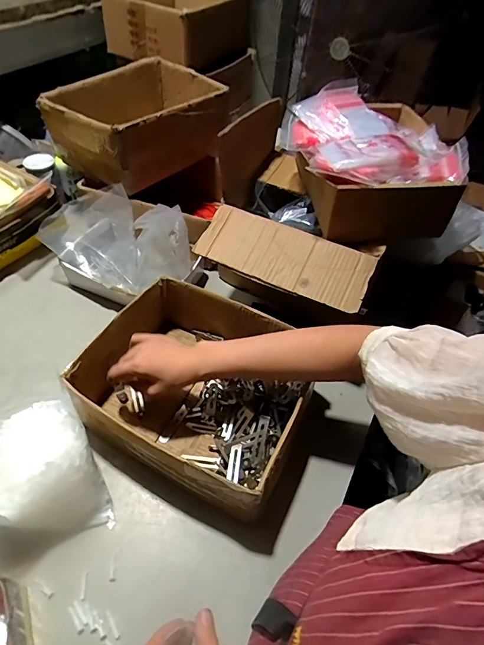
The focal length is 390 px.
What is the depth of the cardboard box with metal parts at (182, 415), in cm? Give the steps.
Endpoints: (74, 358), (277, 479)
Actual size: about 36.8 cm
Size in pixels = sqrt((277 - 74)^2 + (479 - 358)^2) = 236 px
Distance = focal length * actual size / size in pixels = 390 * 36.8 / 236 = 60.8 cm
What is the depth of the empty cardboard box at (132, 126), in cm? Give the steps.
Endpoints: (56, 146), (228, 88)
Actual size: about 40.2 cm
Size in pixels = sqrt((228 - 56)^2 + (146 - 88)^2) = 182 px
Distance = focal length * actual size / size in pixels = 390 * 40.2 / 182 = 86.1 cm
